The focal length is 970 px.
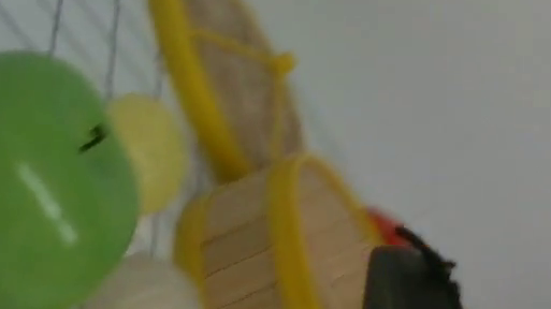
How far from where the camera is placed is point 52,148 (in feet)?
0.849

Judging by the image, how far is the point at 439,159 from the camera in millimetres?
950

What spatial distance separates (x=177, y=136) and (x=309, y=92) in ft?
1.518

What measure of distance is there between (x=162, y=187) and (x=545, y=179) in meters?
0.618

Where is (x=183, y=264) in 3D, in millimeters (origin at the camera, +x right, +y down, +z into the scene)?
(-45, 54, 478)

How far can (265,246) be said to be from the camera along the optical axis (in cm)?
46.1

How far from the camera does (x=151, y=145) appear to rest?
418 millimetres

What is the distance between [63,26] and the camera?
463 mm

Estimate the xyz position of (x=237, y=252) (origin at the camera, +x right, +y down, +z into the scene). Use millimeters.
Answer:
(-18, 47, 468)

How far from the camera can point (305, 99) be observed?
0.901 meters

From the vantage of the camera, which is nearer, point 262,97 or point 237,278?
point 237,278

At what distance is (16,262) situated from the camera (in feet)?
0.837

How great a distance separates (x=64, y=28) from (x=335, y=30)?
1.397 ft

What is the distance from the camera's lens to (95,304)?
0.371 m

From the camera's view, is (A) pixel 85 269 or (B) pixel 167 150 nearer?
(A) pixel 85 269

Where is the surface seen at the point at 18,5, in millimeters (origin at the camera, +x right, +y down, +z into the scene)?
(-115, -67, 423)

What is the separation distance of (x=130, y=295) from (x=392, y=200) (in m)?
0.638

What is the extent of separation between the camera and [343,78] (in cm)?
88.8

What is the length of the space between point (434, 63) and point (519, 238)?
23.6 cm

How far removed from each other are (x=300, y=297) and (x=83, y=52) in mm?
158

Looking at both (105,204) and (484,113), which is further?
(484,113)

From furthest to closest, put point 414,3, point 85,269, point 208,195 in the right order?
point 414,3 → point 208,195 → point 85,269

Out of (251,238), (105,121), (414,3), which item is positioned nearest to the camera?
(105,121)
